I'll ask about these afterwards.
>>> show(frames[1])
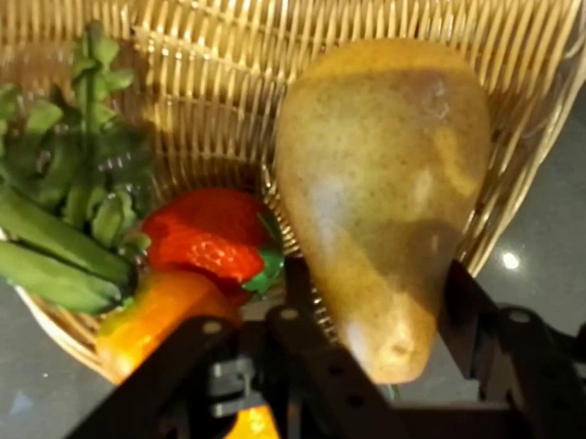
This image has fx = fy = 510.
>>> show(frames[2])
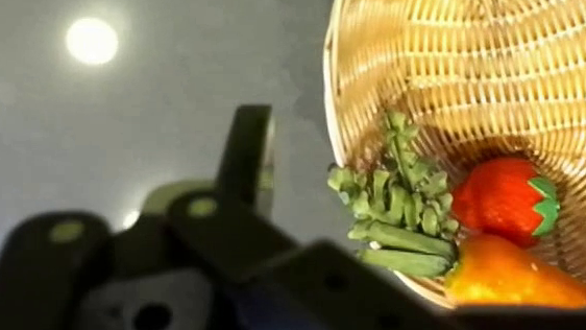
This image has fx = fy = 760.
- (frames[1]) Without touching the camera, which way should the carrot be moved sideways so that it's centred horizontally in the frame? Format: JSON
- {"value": "right"}
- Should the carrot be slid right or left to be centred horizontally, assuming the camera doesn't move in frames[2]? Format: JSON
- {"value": "left"}
